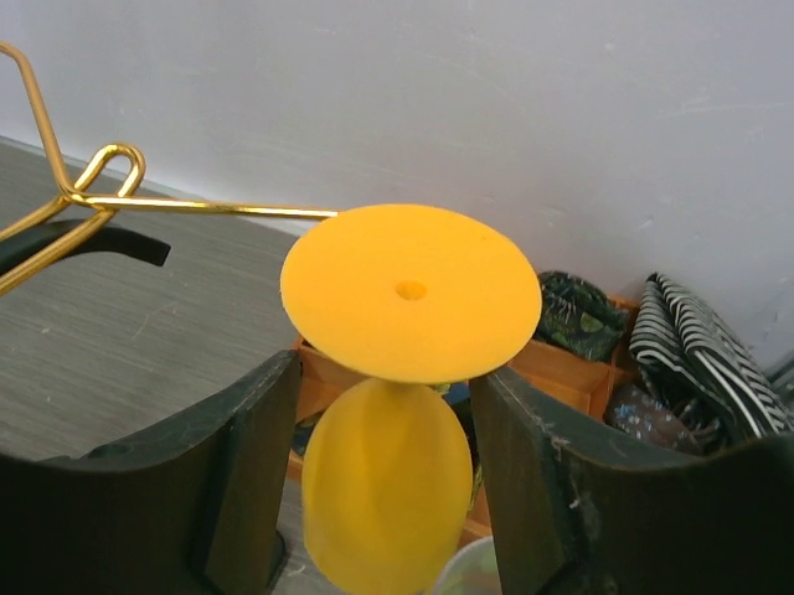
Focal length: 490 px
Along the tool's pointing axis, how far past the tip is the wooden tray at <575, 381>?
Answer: 14.3 centimetres forward.
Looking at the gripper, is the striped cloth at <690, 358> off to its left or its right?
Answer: Confirmed: right.
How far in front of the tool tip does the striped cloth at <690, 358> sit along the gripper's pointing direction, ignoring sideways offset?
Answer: The striped cloth at <690, 358> is 11.2 centimetres ahead.
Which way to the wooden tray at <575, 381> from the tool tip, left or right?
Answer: The wooden tray at <575, 381>? right.
